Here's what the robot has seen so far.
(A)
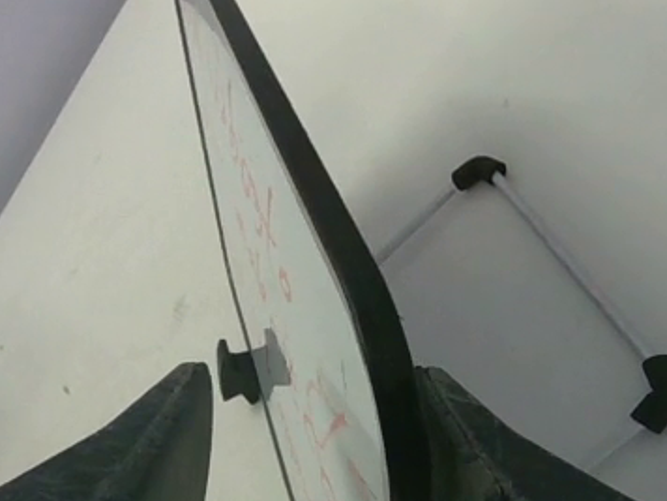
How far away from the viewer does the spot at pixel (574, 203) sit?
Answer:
Depth: 325 millimeters.
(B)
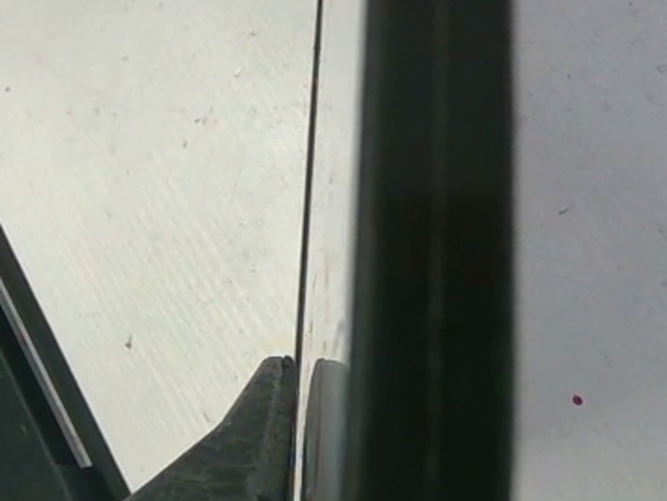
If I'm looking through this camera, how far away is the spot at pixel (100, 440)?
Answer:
Approximately 365 millimeters.
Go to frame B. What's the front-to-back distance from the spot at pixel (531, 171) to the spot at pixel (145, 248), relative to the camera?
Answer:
Depth difference is 79 millimeters.
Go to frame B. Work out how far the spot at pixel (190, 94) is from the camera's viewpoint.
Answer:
Looks like 338 millimeters.
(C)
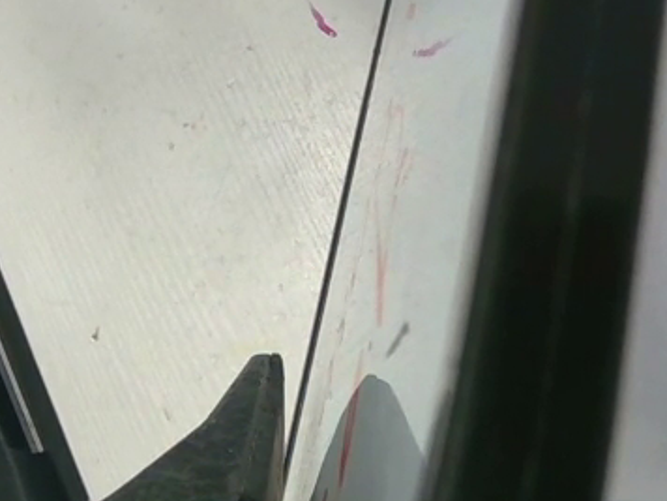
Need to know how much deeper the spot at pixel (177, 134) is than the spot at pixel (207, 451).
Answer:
That's about 246 millimeters.
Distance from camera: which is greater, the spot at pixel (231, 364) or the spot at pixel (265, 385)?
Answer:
The farther one is the spot at pixel (231, 364).
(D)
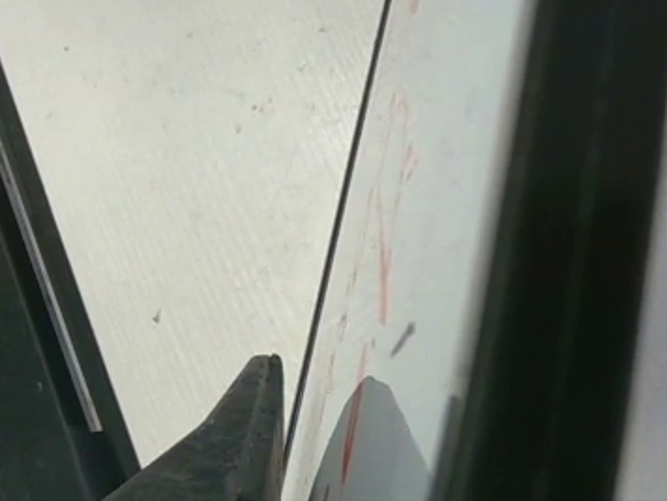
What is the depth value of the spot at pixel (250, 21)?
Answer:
Estimated at 341 millimeters.
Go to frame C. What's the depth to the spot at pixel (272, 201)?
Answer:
Roughly 326 millimeters from the viewpoint.
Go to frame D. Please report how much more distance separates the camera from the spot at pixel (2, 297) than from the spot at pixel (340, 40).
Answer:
Looks like 84 millimeters.
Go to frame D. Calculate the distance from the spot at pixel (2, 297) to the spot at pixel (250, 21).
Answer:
Roughly 188 millimeters in a straight line.
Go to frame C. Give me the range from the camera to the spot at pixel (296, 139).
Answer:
The camera is 323 millimeters from the spot at pixel (296, 139).
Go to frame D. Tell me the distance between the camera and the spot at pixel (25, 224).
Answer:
About 403 millimeters from the camera.
